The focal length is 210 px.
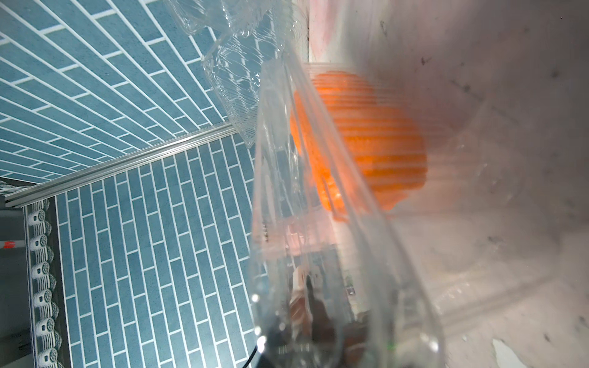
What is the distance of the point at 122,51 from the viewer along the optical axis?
386 millimetres

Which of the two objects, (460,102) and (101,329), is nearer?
(460,102)

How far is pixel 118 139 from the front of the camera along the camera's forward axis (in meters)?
0.592

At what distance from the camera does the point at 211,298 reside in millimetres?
614

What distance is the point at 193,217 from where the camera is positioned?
2.160ft

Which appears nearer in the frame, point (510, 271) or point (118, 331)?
point (510, 271)

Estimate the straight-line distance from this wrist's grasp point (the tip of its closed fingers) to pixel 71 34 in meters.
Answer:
0.526

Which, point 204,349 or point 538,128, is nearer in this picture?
point 538,128

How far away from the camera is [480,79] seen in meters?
0.074

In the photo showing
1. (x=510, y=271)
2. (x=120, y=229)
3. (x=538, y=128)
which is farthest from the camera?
(x=120, y=229)

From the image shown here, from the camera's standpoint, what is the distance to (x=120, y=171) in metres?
0.687

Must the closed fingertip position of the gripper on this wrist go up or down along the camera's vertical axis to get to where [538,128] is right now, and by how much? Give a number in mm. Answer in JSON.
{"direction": "up", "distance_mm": 68}

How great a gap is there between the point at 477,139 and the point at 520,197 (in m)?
0.024

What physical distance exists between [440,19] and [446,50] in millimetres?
11

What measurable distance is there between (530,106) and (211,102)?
642 millimetres

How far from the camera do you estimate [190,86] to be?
510 mm

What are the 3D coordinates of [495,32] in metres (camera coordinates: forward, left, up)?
(0.065, -0.063, 0.046)

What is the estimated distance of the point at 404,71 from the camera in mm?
110

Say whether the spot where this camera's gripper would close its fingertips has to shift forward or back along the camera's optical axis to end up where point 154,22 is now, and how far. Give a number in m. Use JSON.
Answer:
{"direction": "forward", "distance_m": 0.267}

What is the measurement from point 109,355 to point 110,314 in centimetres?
10.3

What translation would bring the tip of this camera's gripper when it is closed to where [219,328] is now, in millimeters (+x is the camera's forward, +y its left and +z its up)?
(504, 223, -325)

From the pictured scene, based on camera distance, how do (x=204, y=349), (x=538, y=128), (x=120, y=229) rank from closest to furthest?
(x=538, y=128) → (x=204, y=349) → (x=120, y=229)

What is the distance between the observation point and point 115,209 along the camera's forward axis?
67.0cm

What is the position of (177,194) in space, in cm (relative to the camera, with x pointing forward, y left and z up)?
(67.3, 38.8, -1.6)

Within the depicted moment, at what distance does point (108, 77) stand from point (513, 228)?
24.51 inches

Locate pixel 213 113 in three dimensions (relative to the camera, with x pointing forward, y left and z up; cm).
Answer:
(63.6, 25.5, 21.6)

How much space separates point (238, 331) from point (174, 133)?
1.939 feet
